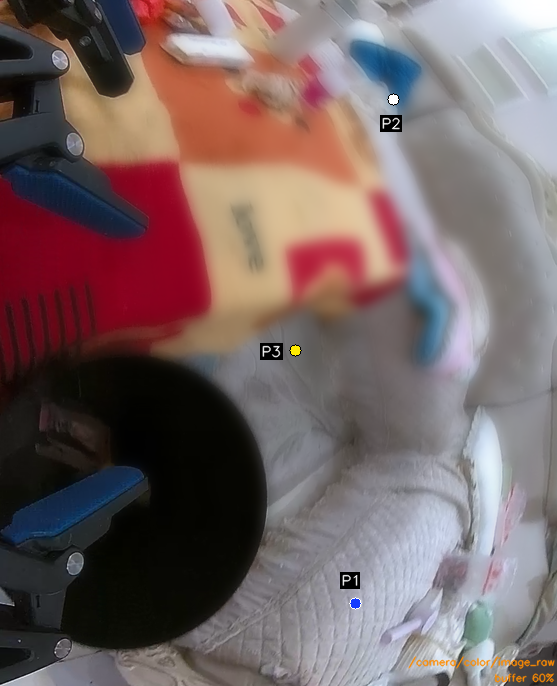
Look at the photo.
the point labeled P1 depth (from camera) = 18.7 inches
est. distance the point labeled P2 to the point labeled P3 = 57.3 inches
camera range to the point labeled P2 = 52.2 inches
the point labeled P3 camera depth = 41.1 inches
